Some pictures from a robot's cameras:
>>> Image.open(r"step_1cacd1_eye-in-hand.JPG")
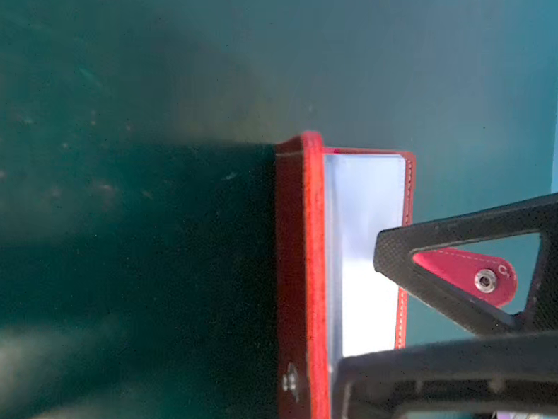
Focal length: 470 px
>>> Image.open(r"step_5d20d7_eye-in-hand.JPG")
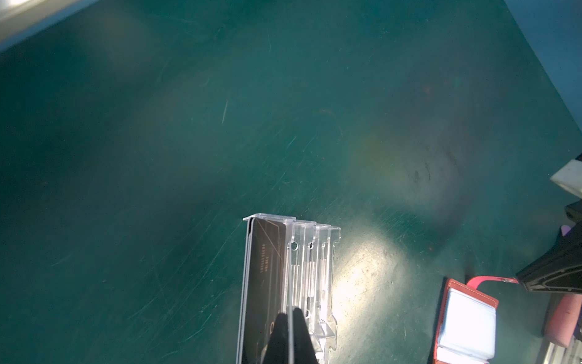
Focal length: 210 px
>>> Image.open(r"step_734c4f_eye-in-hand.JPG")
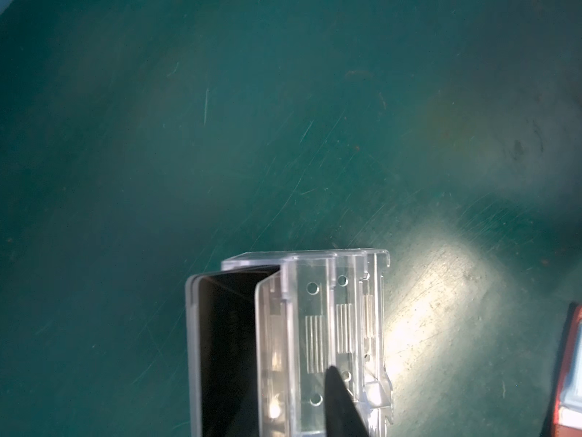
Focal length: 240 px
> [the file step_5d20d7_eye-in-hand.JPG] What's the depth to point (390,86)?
About 28.1 cm
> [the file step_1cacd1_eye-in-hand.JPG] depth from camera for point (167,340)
About 12.4 cm
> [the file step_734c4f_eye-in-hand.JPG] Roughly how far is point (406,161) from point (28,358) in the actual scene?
About 29.6 cm
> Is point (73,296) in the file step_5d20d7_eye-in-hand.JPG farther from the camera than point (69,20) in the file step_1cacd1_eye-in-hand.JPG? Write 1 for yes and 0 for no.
1
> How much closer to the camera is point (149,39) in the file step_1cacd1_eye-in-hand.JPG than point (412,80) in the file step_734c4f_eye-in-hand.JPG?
8.8 cm
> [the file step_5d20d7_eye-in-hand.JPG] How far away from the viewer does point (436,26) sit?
About 32.3 cm
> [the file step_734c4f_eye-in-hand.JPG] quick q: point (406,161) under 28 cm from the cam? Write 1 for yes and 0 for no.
1
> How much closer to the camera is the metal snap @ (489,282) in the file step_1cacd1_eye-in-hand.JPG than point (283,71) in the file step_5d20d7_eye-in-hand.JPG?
5.6 cm
